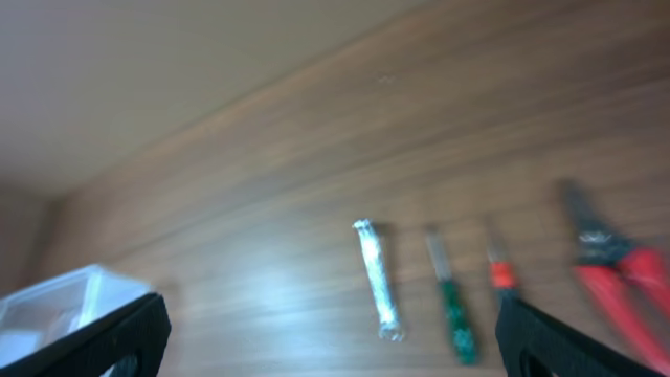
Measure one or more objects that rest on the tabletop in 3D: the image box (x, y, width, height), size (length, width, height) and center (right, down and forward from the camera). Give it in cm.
- green screwdriver: [426, 226, 51, 138]; [12.8, 1.9, 1.8]; [10.9, 9.7, 32.7] cm

